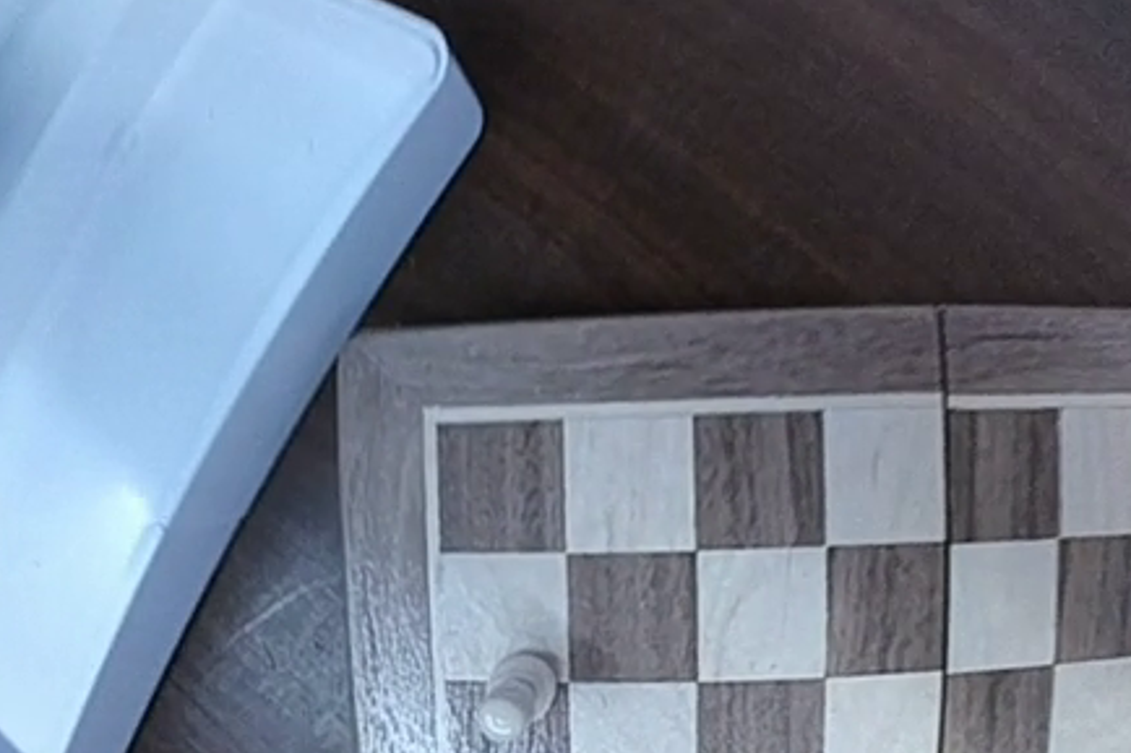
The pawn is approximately 1.5 centimetres in width.
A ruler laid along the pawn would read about 2.4 centimetres.
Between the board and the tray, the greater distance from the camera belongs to the tray.
